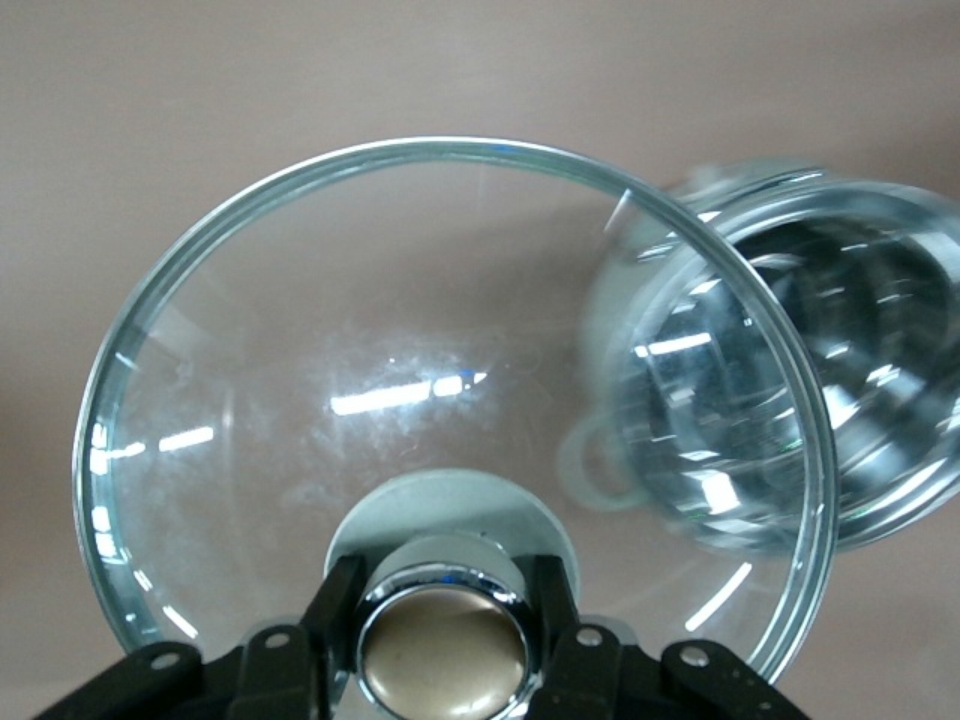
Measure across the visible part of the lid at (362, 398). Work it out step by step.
Actual span ≈ 23.7 cm
Endpoints: (89, 389), (825, 415)
Apparent span = √((825 - 89)² + (415 - 389)²) = 736 px
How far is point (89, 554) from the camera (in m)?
0.189
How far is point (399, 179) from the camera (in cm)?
40.6
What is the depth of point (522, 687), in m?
0.128
